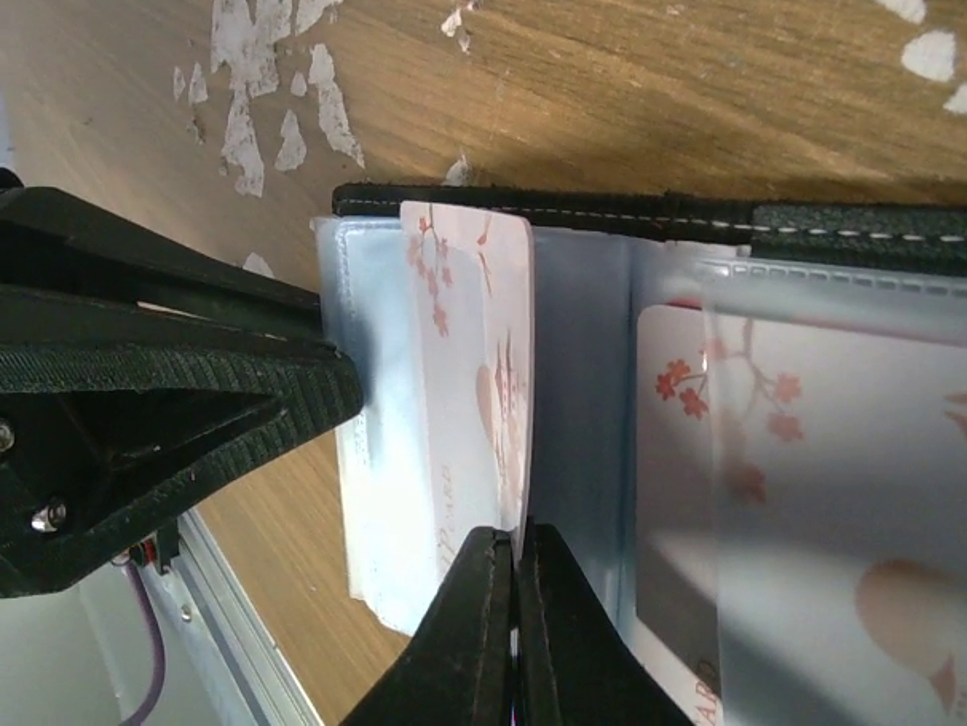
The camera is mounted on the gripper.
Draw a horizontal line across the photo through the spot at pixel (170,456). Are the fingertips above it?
no

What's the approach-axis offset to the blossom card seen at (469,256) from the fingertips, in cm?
2.0 centimeters

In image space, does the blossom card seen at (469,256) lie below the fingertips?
no

